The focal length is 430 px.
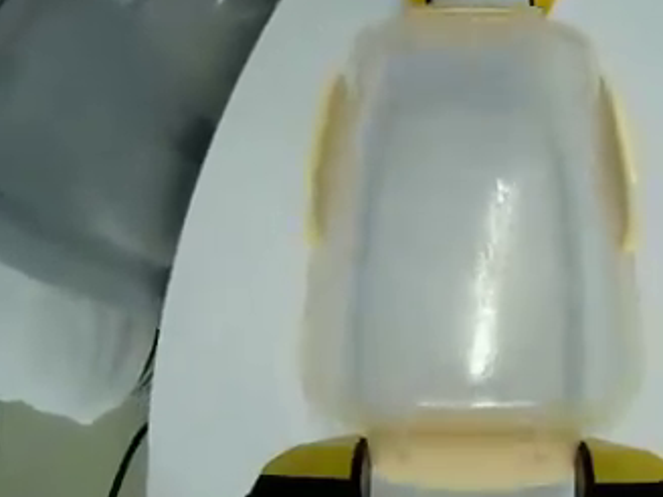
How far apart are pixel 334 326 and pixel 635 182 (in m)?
0.18

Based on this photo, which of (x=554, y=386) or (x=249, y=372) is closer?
(x=554, y=386)

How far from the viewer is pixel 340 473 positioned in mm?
88

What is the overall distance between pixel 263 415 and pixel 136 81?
23.2 cm

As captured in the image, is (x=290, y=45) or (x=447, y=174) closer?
(x=447, y=174)

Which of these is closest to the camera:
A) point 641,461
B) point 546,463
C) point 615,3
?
point 641,461

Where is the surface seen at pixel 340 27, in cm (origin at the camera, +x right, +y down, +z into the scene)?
(-0.3, -16.5, 29.5)

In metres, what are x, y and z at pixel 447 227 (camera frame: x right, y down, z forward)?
(0.050, -0.009, 0.182)

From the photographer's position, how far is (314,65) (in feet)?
0.93

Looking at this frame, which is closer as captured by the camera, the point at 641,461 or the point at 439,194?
the point at 641,461

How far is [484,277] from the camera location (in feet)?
0.55

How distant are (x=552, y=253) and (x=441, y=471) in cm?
10.7

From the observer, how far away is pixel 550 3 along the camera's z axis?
6.11 inches

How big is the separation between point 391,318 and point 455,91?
0.12 meters

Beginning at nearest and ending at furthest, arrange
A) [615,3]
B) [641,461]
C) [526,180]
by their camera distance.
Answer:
[641,461]
[526,180]
[615,3]

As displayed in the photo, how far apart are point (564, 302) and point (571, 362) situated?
1.02 inches

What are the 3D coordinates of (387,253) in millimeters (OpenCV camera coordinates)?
(25, 2, 192)

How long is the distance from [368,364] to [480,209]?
0.272 feet

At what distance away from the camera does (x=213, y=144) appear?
282 mm

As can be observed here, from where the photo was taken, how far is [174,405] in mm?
221

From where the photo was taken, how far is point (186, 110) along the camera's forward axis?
309mm

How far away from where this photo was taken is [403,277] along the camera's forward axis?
18.3 centimetres

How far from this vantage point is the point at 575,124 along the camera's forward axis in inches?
7.06
